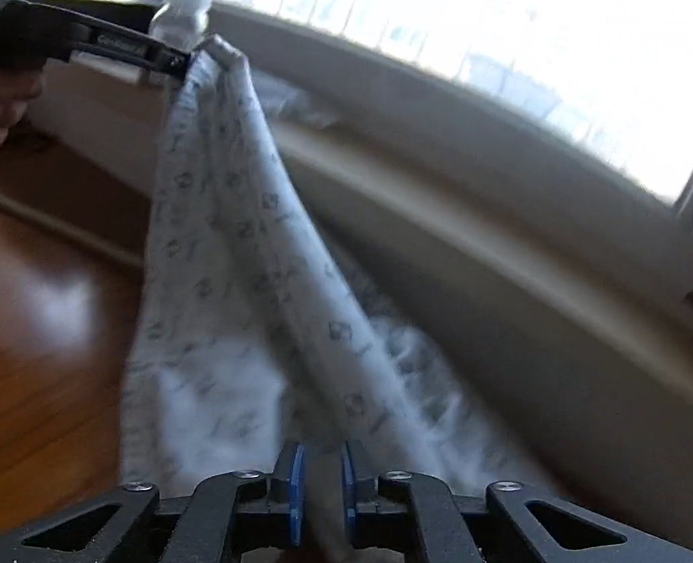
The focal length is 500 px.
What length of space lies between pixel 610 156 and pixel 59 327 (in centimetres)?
40.3

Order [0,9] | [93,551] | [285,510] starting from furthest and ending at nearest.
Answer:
1. [0,9]
2. [285,510]
3. [93,551]

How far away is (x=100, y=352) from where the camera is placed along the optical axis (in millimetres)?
272

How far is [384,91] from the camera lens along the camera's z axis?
1.275ft

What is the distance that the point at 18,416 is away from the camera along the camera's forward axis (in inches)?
8.39

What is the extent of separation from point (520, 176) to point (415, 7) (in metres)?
0.161

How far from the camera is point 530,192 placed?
0.343 metres

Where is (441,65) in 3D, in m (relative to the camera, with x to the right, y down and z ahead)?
(0.075, -0.172, 0.364)

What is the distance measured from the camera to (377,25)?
1.232ft

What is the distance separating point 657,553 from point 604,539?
0.011 metres

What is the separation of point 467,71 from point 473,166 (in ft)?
0.255

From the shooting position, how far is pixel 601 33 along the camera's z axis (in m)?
0.309

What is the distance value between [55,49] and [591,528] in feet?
0.930

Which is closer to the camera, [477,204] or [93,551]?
[93,551]

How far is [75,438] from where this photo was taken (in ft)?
0.704

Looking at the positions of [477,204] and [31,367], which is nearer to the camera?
[31,367]

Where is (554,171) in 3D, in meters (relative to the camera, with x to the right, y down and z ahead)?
(0.153, -0.085, 0.341)

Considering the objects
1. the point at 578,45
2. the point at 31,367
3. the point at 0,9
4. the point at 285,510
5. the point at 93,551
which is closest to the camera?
the point at 93,551

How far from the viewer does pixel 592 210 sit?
0.328 metres

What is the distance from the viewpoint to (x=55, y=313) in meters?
0.288

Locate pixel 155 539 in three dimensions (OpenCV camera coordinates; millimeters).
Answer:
(-33, 44, 73)

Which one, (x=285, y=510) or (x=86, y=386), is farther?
(x=86, y=386)

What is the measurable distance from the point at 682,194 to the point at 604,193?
62 mm
